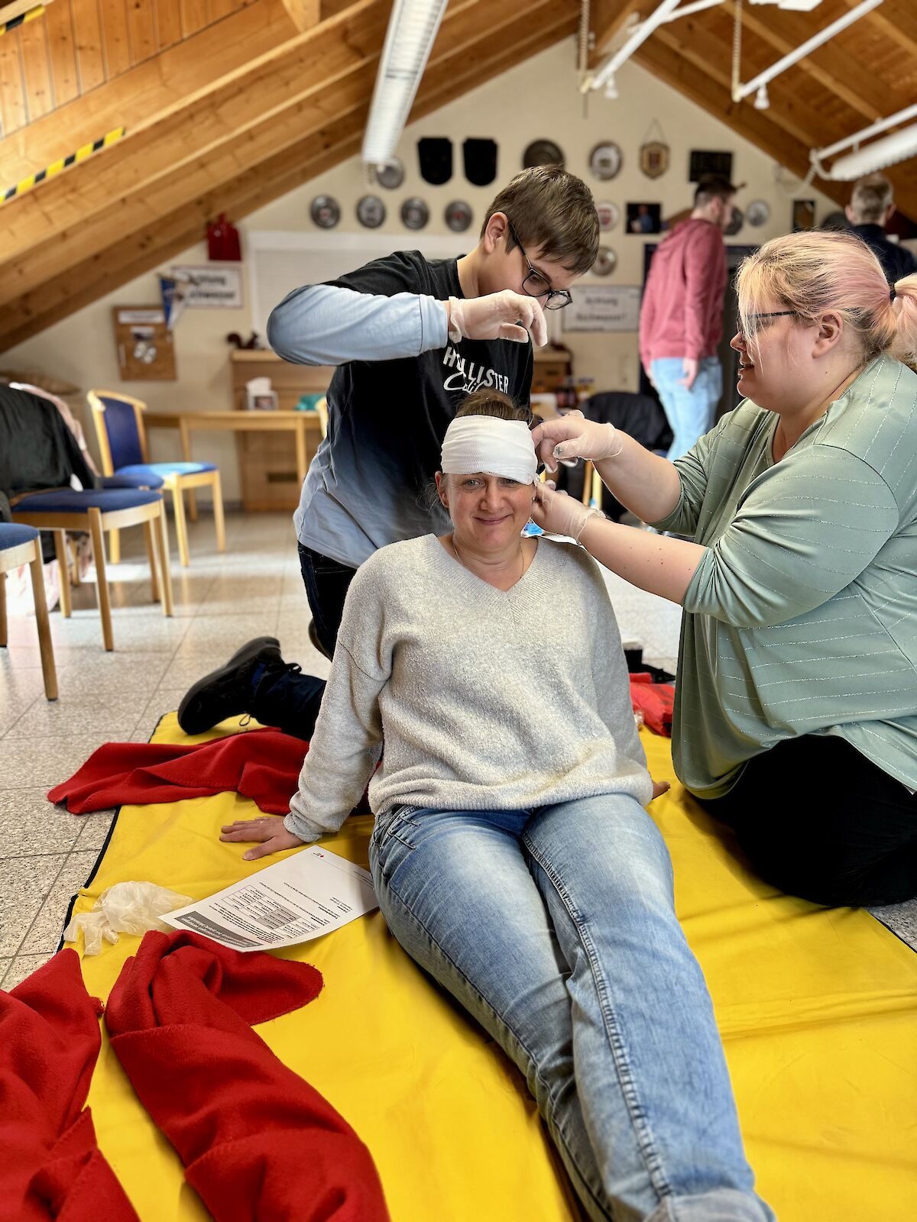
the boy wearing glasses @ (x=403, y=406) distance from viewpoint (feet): 8
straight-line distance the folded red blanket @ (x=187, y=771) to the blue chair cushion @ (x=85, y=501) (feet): 5
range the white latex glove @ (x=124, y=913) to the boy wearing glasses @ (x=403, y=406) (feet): 3
